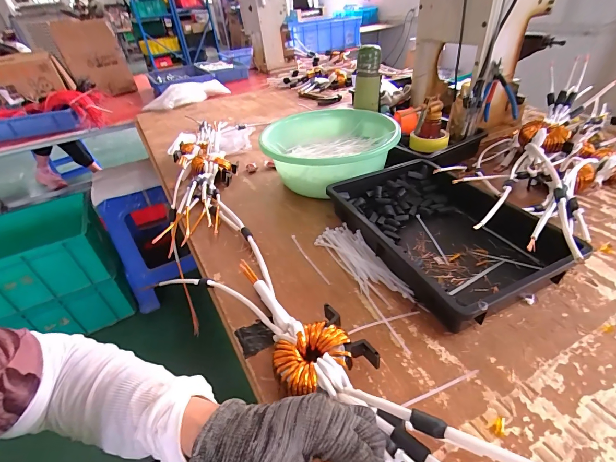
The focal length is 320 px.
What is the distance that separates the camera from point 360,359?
0.386 m

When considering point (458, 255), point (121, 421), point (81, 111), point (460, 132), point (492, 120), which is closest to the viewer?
point (121, 421)

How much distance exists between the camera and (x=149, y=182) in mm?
1238

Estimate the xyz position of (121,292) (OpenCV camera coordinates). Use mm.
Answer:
(-769, 255, 1343)

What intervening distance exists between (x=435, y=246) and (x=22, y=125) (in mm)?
1523

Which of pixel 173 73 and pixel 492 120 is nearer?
pixel 492 120

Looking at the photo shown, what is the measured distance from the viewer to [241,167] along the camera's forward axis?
867mm

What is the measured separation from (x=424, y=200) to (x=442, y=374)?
37.4 cm

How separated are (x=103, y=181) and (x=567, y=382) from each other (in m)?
1.497

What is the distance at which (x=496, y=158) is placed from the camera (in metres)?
0.785

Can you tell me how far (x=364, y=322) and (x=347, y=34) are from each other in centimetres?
248.4

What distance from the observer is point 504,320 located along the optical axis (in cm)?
41.7

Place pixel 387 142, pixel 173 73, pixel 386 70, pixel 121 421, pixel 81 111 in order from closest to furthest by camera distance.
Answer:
pixel 121 421 → pixel 387 142 → pixel 81 111 → pixel 386 70 → pixel 173 73

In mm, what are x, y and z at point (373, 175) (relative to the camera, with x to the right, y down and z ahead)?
(139, -116, 667)

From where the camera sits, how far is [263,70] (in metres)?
1.934

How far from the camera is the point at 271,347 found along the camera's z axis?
16.32 inches

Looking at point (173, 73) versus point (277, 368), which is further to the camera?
point (173, 73)

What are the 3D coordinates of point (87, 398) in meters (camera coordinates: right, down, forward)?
(-0.188, 0.144, 0.278)

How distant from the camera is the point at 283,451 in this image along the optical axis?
0.198m

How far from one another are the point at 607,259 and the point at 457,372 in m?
0.347

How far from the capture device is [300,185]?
698mm

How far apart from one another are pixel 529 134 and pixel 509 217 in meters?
0.298

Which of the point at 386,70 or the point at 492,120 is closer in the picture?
the point at 492,120
